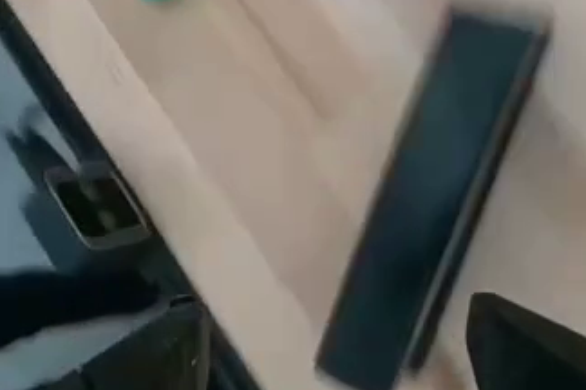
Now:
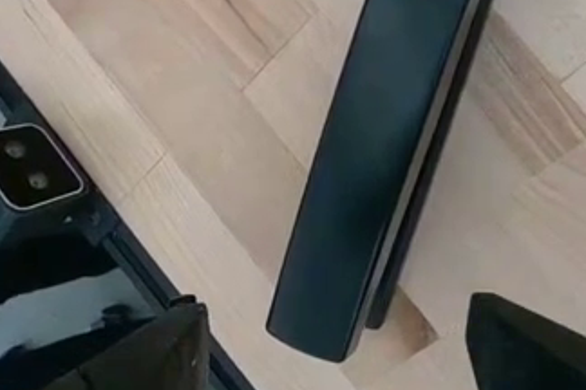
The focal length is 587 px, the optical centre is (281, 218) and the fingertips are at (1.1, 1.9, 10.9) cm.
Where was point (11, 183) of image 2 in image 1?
[86, 221]
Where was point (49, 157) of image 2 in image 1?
[119, 201]
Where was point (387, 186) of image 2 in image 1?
[434, 242]
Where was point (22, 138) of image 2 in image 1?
[96, 181]
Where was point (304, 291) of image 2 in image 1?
[354, 330]
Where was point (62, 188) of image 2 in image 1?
[128, 231]
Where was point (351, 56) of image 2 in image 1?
[407, 127]
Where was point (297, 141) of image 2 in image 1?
[351, 200]
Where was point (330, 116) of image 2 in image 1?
[382, 181]
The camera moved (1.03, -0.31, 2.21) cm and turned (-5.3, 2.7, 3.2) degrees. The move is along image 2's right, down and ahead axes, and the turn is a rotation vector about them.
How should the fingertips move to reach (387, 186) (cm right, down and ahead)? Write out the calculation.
Same point in image 1: (434, 242)
Lens distortion: small
Corrected for the turn = (434, 242) rotated by (5.3, -2.7, -3.2) degrees = (405, 180)
Parallax in x = 405 − 387 = 18 px
Pixels from centre = 405 − 281 = 124 px
Depth = (focal length × move right − pixels from centre × move ahead) ÷ parallax = (587 × 1.03 − 124 × 2.21) ÷ 18 = (604.61 − 274.04) ÷ 18 = 330.57 ÷ 18 = 18.4 cm
Right of the camera = (x − centre x) × depth ÷ focal length = (387 − 281) × 18.4 ÷ 587 = 3.3 cm
Down from the camera = (y − centre y) × depth ÷ focal length = (186 − 218) × 18.4 ÷ 587 = -1.0 cm
Offset = (right, down, depth) − fingertips = (3.3, -1.0, 18.4) − (1.1, 1.9, 10.9) = (2.2, -2.9, 7.5) cm
Between the fingers? no
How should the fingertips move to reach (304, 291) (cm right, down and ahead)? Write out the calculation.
Same point in image 1: (354, 330)
Lens distortion: small
Corrected for the turn = (354, 330) rotated by (5.3, -2.7, -3.2) degrees = (330, 271)
Parallax in x = 330 − 304 = 26 px
Pixels from centre = 330 − 281 = 49 px
Depth = (focal length × move right − pixels from centre × move ahead) ÷ parallax = (587 × 1.03 − 49 × 2.21) ÷ 26 = (604.61 − 108.29) ÷ 26 = 496.32 ÷ 26 = 19.1 cm
Right of the camera = (x − centre x) × depth ÷ focal length = (304 − 281) × 19.1 ÷ 587 = 0.7 cm
Down from the camera = (y − centre y) × depth ÷ focal length = (291 − 218) × 19.1 ÷ 587 = 2.4 cm
Offset = (right, down, depth) − fingertips = (0.7, 2.4, 19.1) − (1.1, 1.9, 10.9) = (-0.4, 0.5, 8.2) cm
Between the fingers? no
